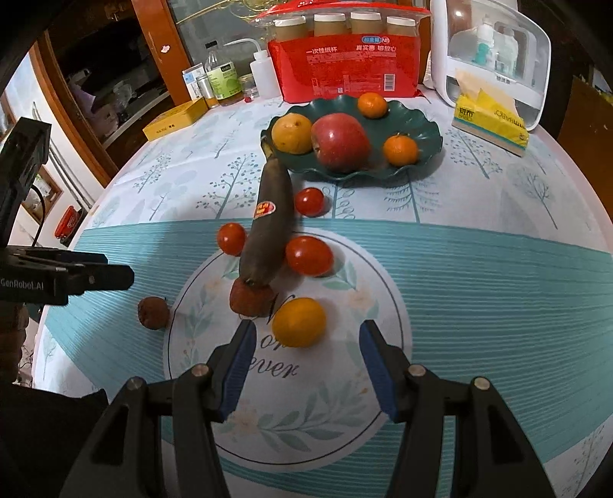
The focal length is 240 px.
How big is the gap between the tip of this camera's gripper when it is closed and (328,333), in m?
0.036

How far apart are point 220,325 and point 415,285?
157 millimetres

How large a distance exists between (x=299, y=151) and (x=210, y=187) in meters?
0.124

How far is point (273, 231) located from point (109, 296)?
0.778ft

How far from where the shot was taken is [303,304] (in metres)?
0.146

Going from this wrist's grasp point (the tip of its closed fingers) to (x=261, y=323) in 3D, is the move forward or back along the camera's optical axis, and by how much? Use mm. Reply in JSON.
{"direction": "forward", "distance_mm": 42}

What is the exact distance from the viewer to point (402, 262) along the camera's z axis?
7.02 inches

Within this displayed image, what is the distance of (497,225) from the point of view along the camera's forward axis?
7.01 inches

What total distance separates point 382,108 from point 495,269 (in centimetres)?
27.3

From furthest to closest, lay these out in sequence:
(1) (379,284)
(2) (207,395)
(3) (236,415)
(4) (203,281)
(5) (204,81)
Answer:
1. (5) (204,81)
2. (4) (203,281)
3. (1) (379,284)
4. (3) (236,415)
5. (2) (207,395)

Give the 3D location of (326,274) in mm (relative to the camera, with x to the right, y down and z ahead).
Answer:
(15, 9, 184)

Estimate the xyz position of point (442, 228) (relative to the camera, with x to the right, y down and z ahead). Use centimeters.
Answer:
(12.4, -3.2, 18.8)

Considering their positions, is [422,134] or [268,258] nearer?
[268,258]

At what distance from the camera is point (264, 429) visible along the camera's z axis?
0.129 metres

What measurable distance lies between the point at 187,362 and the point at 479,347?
0.227 m

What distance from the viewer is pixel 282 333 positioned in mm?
143

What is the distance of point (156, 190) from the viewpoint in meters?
0.315

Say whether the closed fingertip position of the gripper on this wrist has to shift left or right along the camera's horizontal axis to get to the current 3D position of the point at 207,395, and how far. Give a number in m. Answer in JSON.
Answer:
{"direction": "left", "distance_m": 0.036}

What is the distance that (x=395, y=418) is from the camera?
6.2cm

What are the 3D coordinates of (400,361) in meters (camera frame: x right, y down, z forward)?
(0.037, 0.039, 0.082)

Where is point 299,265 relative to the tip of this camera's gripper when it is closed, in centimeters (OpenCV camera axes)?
(-0.7, -3.5, 3.8)

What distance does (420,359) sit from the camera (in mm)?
137

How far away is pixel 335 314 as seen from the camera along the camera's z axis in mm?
166

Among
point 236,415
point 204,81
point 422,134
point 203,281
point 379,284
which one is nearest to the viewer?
point 236,415

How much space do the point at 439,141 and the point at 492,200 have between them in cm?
9.4

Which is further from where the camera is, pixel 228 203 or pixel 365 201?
pixel 228 203
